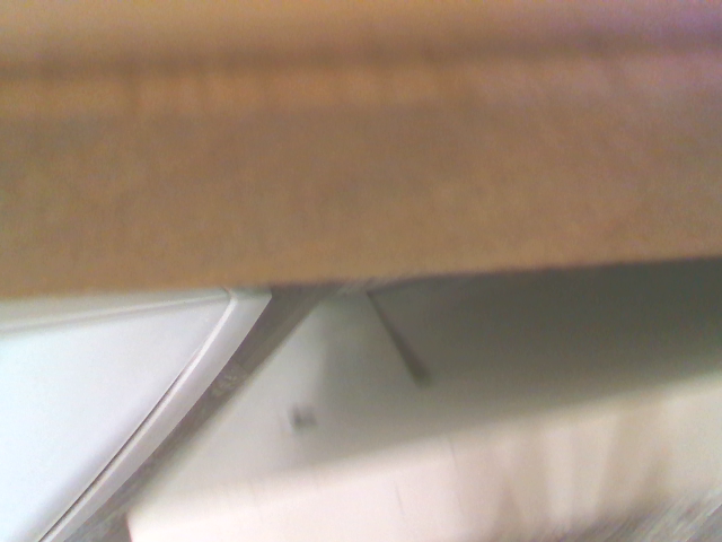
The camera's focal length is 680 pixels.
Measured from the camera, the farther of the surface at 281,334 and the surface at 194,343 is the surface at 281,334.
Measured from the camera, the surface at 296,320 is 90 cm away.
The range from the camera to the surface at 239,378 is 90 cm.
